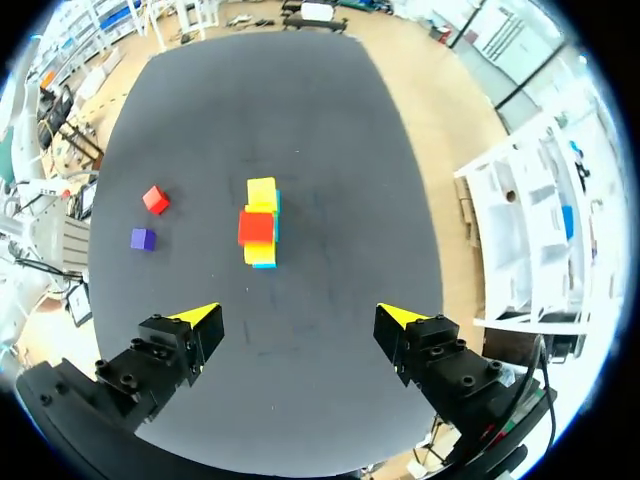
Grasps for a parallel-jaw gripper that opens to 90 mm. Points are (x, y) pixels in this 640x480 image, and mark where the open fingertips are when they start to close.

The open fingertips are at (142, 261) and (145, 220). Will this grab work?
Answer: Yes

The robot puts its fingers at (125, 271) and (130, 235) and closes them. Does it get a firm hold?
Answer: No

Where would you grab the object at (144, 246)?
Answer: [[135, 253], [159, 227]]

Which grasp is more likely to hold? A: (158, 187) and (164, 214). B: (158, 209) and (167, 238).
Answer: A

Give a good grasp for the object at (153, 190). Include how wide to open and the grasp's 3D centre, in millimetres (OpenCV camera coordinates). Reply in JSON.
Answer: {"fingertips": [[148, 212], [170, 191]], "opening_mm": 54, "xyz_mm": [-244, -51, 286]}

